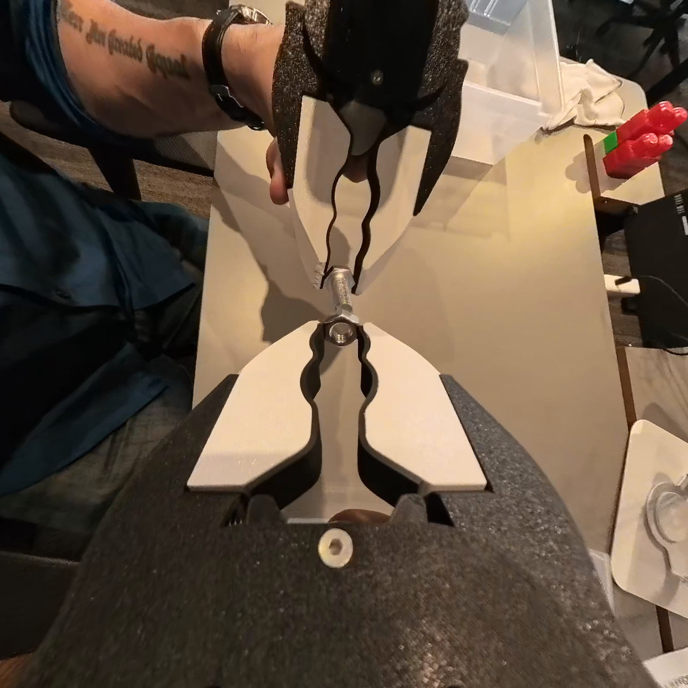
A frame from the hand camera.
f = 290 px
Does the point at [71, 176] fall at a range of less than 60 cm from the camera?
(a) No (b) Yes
a
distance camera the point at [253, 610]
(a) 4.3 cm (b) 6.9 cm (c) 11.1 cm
a
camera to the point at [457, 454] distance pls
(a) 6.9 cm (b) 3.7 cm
a
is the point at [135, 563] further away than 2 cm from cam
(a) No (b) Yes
b
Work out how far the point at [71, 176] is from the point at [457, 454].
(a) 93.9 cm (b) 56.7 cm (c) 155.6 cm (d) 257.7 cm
c
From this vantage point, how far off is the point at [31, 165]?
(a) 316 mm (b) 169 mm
a
